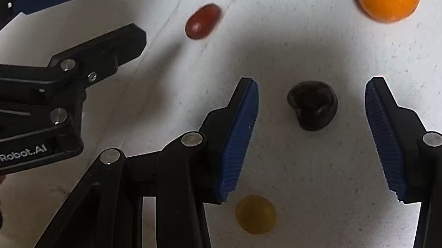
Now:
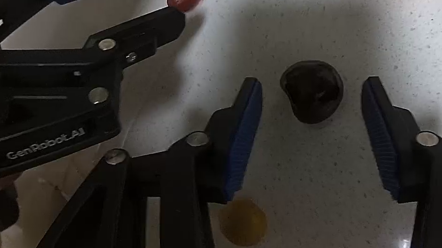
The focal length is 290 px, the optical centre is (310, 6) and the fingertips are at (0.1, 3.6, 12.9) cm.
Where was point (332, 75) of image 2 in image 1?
[329, 92]
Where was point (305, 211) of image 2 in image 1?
[307, 205]
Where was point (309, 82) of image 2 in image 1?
[312, 97]
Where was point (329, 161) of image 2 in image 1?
[326, 163]
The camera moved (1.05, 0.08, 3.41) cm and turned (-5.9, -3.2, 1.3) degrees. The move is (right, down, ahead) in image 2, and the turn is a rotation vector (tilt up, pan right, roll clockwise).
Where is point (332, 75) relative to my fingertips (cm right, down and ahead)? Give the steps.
Same point in image 1: (329, 92)
Lens distortion: too large to triangulate
Depth by eye ≈ 12.4 cm
Right of the camera = (x - centre x) * depth / focal length = (332 - 310) * 12.4 / 290 = 0.9 cm
Down from the camera = (y - centre y) * depth / focal length = (75 - 6) * 12.4 / 290 = 3.0 cm
From the fingertips = (right, down, depth) - fingertips = (0.9, 3.0, 12.4) - (0.1, 3.6, 12.9) = (0.8, -0.6, -0.5) cm
If I closed now, would that point be between the fingertips? yes
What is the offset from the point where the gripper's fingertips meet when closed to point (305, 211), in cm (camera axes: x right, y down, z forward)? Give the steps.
Same point in image 1: (307, 205)
Lens distortion: noticeable, but triangulation still works here
Without the rotation = (307, 205) rotated by (5.9, 3.2, -1.3) degrees = (327, 164)
Shift in y = 164 - 211 = -47 px
Pixels from centre = 164 - 6 = 158 px
Depth = (focal length * move down - pixels from centre * move ahead) / shift = (290 * 0.08 - 158 * 3.41) / (-47) = (23.2 - 538.78) / (-47) = -515.58 / (-47) = 11.0 cm
Right of the camera ≈ -0.2 cm
Down from the camera ≈ 9.5 cm
From the fingertips = (right, down, depth) - fingertips = (-0.2, 9.5, 11.0) - (0.1, 3.6, 12.9) = (-0.3, 5.9, -1.9) cm
If I closed now, would that point be between the fingertips? no
